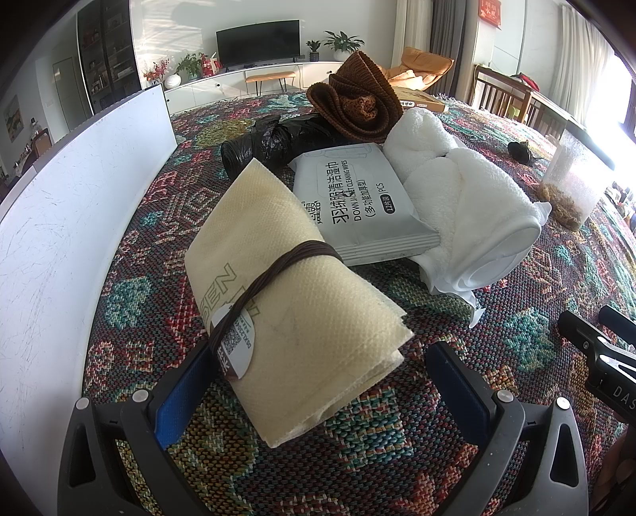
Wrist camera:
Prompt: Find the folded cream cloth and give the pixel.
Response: [290, 294]

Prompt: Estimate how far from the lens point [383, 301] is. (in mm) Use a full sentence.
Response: From where the picture was taken, point [383, 301] is about 76 mm away.

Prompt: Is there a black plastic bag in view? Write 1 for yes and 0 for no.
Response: 1

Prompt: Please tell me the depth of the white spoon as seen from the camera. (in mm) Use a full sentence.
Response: I don't see a white spoon.

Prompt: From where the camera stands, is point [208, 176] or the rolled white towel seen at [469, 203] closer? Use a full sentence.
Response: Of point [208, 176] and the rolled white towel seen at [469, 203], the camera is closer to the rolled white towel seen at [469, 203].

